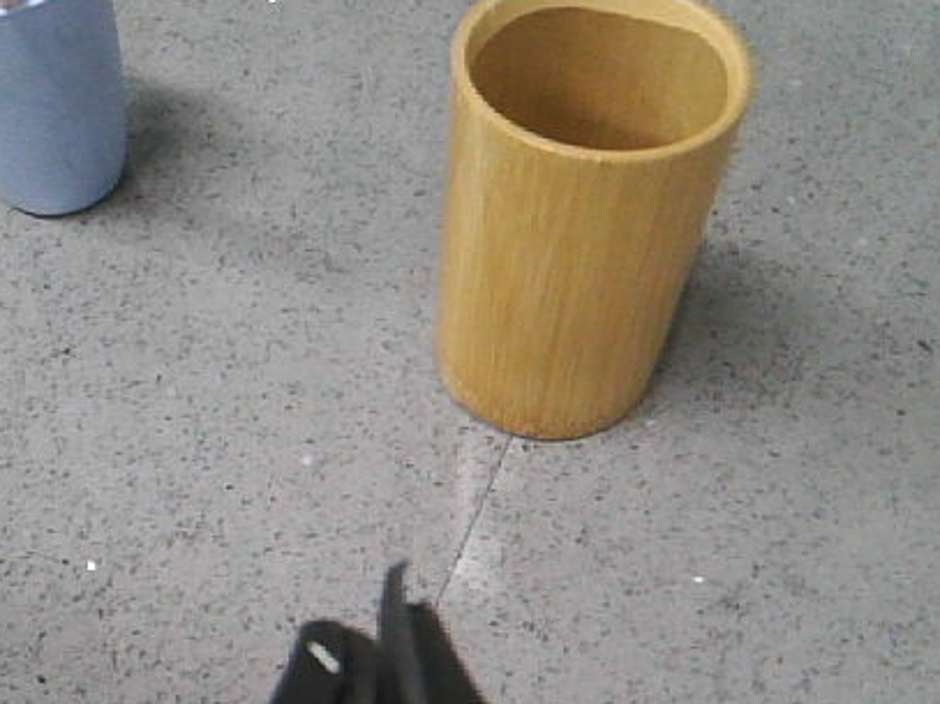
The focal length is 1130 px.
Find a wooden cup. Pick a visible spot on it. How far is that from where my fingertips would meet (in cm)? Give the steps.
Where the fingertips would meet: at (379, 703), depth ~ 11.7 cm
Wooden cup: at (601, 88), depth ~ 35.7 cm
Ahead = object depth - fingertip depth = 35.7 - 11.7 = 24.0 cm
Right of the fingertips ~ 7.6 cm
Down from the fingertips ~ -12.7 cm
Total distance = sqrt(ahead**2 + right**2 + down**2) = sqrt(24.0**2 + 7.6**2 + (-12.7)**2) = 28.2 cm
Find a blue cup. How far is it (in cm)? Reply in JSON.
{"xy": [26, 77], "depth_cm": 39.4}
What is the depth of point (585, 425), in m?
0.390
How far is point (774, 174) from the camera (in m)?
0.471
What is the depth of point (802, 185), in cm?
46.7
